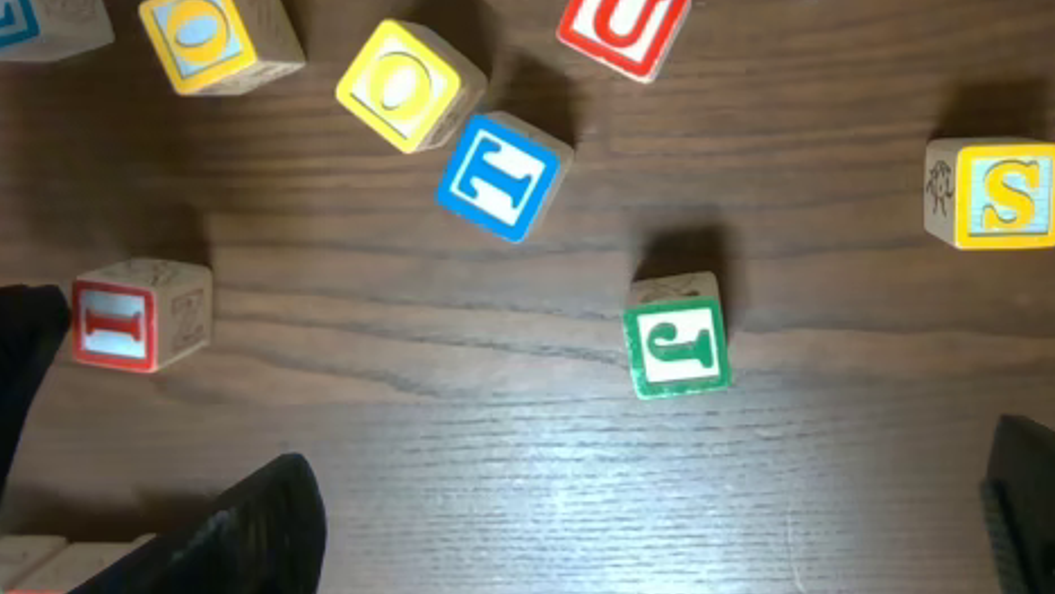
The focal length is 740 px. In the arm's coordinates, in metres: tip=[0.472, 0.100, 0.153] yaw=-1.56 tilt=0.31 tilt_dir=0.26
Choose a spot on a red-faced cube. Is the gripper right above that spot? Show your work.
Red-faced cube: pixel (629, 5)
Spot straight below the gripper: (667, 283)
Gap right in the picture ~ -0.011 m
Gap up in the picture ~ 0.083 m
Picture right, in the arm's axes = (cos(yaw), sin(yaw)) = (cos(-1.56), sin(-1.56)) = (0.011, -1.000)
Picture up, in the arm's axes = (-sin(yaw), cos(yaw)) = (1.000, 0.011)
Move = gap right * picture right + gap up * picture up = -0.011 * (0.011, -1.000) + 0.083 * (1.000, 0.011) = (0.083, 0.012) m
New position = tip + move = (0.472, 0.100) + (0.083, 0.012) = (0.555, 0.112) m
Distance to move = sqrt(0.083**2 + 0.012**2) = 0.084 m
Lined up (within 0.02 m)? 0.084 >= 0.02, so no
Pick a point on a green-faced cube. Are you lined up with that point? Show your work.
Green-faced cube: pixel (674, 330)
Spot straight below the gripper: (667, 283)
Gap right in the picture ~ 0.003 m
Gap up in the picture ~ -0.013 m
Picture right, in the arm's axes = (cos(yaw), sin(yaw)) = (cos(-1.56), sin(-1.56)) = (0.011, -1.000)
Picture up, in the arm's axes = (-sin(yaw), cos(yaw)) = (1.000, 0.011)
Move = gap right * picture right + gap up * picture up = 0.003 * (0.011, -1.000) + (-0.013) * (1.000, 0.011) = (-0.013, -0.003) m
New position = tip + move = (0.472, 0.100) + (-0.013, -0.003) = (0.459, 0.097) m
Distance to move = sqrt((-0.013)**2 + (-0.003)**2) = 0.013 m
Lined up (within 0.02 m)? 0.013 < 0.02, so yes
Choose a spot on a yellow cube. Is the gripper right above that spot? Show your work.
Yellow cube: pixel (218, 25)
Spot straight below the gripper: (667, 283)
Gap right in the picture ~ -0.135 m
Gap up in the picture ~ 0.079 m
Picture right, in the arm's axes = (cos(yaw), sin(yaw)) = (cos(-1.56), sin(-1.56)) = (0.011, -1.000)
Picture up, in the arm's axes = (-sin(yaw), cos(yaw)) = (1.000, 0.011)
Move = gap right * picture right + gap up * picture up = -0.135 * (0.011, -1.000) + 0.079 * (1.000, 0.011) = (0.078, 0.136) m
New position = tip + move = (0.472, 0.100) + (0.078, 0.136) = (0.550, 0.236) m
Distance to move = sqrt(0.078**2 + 0.136**2) = 0.157 m
Lined up (within 0.02 m)? 0.157 >= 0.02, so no
